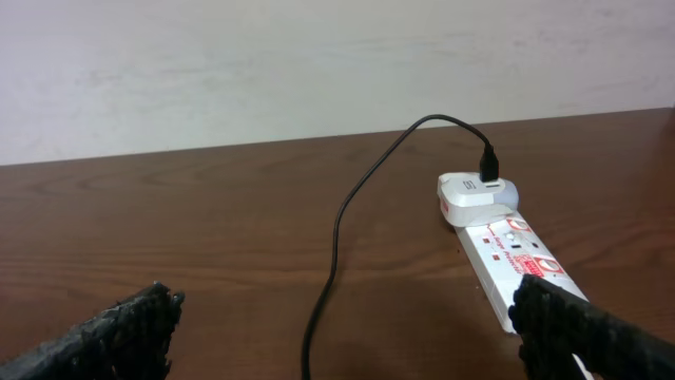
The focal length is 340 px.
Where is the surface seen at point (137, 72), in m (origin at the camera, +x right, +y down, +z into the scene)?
(-0.327, -0.193, 0.564)

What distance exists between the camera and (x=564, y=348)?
76 millimetres

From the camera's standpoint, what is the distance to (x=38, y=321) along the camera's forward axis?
1.049 feet

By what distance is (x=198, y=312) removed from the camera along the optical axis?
309mm

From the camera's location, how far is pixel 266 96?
1.917 feet

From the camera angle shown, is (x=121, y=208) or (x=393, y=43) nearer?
(x=121, y=208)

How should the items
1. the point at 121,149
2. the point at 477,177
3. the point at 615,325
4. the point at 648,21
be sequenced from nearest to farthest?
the point at 615,325, the point at 477,177, the point at 648,21, the point at 121,149

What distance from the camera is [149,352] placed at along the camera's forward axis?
84mm

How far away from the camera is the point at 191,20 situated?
52.4 cm

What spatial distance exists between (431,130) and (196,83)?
1.348 ft

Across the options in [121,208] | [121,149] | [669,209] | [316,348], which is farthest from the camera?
[121,149]

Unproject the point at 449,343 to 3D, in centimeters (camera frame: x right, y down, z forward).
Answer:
(8.8, 11.8, 26.0)

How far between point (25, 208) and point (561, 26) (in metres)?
0.86

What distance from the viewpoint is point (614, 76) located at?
1.849 feet

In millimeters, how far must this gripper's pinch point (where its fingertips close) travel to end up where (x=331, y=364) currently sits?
188

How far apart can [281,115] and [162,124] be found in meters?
0.21

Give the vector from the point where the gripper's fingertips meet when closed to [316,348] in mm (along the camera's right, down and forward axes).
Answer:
(-14, 91, 173)

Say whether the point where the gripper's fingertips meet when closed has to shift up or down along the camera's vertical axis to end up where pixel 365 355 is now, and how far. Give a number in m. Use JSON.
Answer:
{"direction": "down", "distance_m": 0.092}

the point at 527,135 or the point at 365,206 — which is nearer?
the point at 365,206

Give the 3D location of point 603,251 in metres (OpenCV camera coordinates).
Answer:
(0.257, 0.060, 0.324)

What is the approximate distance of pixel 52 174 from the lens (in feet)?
1.99

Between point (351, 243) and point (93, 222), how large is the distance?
0.36 m

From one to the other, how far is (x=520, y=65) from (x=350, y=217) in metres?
0.40

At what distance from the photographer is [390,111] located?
0.60 meters

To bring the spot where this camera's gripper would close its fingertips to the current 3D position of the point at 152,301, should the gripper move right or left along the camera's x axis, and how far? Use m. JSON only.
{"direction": "left", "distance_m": 0.047}

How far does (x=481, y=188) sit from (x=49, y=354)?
0.33 m

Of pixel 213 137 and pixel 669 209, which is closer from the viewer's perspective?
pixel 669 209
